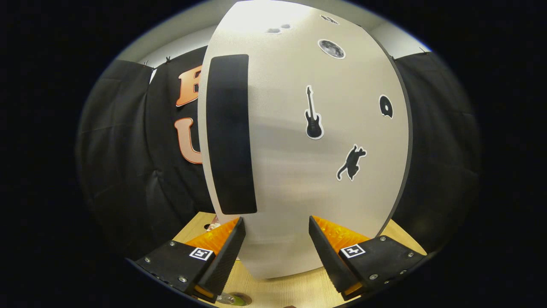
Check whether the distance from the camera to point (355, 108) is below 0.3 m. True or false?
True.
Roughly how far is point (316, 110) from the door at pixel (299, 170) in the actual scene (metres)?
0.065
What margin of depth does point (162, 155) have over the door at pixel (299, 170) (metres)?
0.403
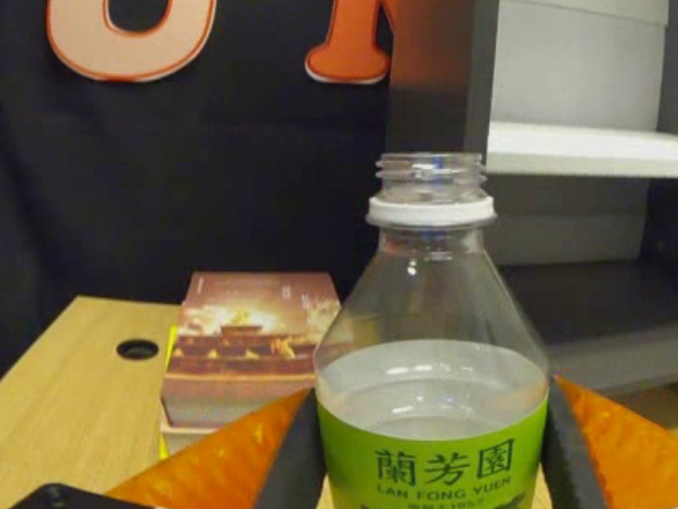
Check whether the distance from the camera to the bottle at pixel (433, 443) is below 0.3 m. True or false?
True.
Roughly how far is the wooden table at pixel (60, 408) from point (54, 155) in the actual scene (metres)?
0.462
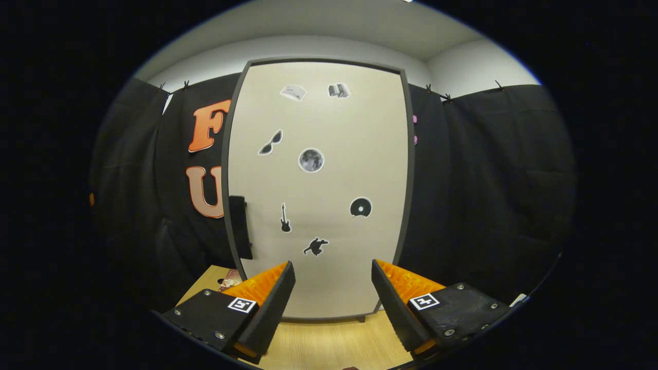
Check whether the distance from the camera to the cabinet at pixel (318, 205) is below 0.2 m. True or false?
False.
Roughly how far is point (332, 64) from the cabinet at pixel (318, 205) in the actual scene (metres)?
0.362
